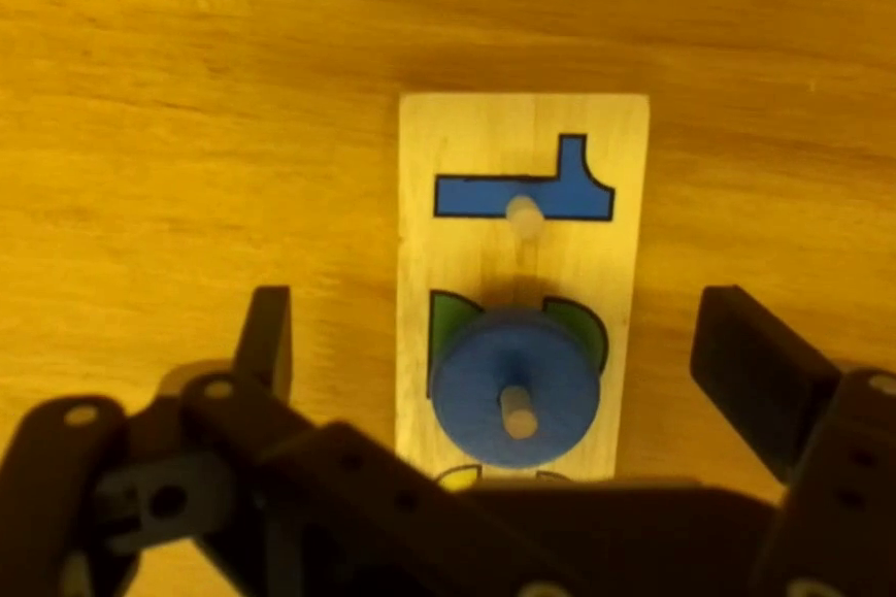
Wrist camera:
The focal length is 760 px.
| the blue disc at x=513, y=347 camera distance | 16.8cm |
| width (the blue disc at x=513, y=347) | 3.6cm |
